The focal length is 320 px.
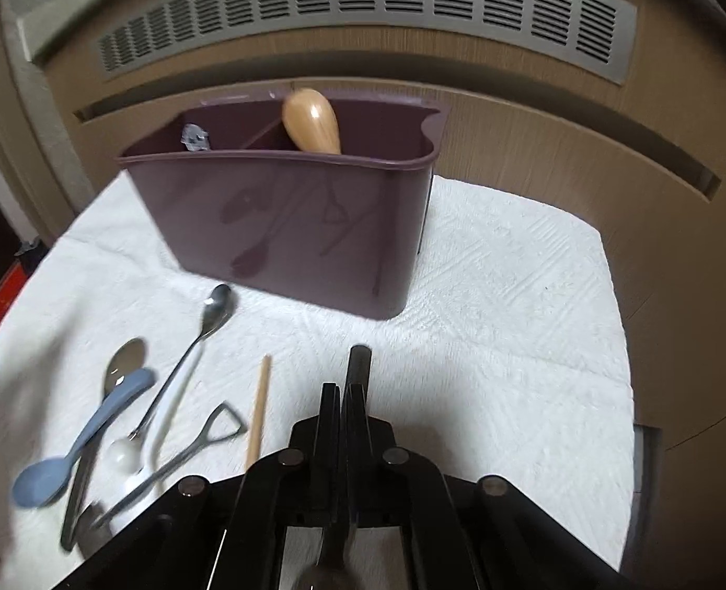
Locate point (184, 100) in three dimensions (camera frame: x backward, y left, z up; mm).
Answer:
(-289, 208, 237)

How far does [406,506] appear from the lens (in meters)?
0.06

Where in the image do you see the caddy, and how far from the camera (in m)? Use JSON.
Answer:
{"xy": [292, 226], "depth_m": 0.149}

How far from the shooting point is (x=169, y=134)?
0.586 ft

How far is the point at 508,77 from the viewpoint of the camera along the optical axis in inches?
7.80

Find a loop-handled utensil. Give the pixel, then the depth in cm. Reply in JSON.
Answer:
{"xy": [182, 458], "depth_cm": 13.8}

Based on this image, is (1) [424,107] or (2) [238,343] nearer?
(1) [424,107]

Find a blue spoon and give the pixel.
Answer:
(78,446)

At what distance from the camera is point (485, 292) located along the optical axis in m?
0.20

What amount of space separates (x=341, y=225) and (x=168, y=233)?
132 mm

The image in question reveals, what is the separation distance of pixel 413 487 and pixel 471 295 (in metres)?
0.16

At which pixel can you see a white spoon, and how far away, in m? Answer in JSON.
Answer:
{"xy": [167, 414], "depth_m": 0.154}

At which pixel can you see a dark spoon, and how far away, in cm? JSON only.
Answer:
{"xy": [359, 359], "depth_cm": 17.6}

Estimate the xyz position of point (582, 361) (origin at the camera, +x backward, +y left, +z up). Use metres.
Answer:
(-0.171, -0.143, -0.041)

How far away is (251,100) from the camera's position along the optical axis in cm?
17.6

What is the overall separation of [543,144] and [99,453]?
407mm

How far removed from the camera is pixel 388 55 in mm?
215

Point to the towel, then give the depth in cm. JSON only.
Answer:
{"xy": [502, 320], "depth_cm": 19.1}

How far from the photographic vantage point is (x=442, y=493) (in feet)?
0.20

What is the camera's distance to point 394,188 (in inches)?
4.67

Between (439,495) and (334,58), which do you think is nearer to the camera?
(439,495)

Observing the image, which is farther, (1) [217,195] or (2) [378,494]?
(1) [217,195]

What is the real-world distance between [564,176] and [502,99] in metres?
0.09
